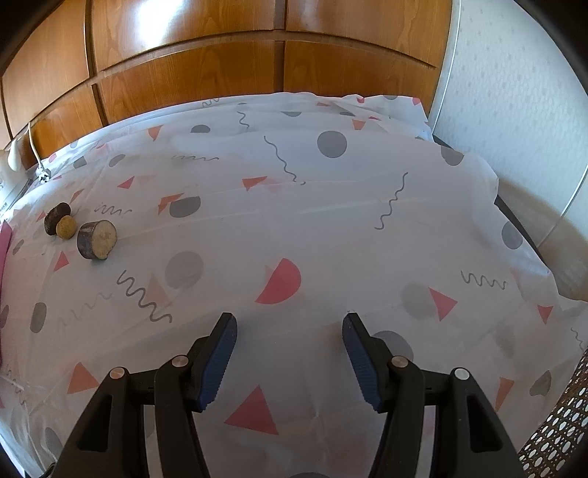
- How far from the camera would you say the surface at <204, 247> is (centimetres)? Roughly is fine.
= 15
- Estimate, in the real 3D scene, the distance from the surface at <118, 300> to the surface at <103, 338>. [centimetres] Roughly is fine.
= 3
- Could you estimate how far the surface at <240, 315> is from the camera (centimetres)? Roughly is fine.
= 12
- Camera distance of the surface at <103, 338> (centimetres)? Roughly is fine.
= 10
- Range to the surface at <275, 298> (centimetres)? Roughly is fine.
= 13
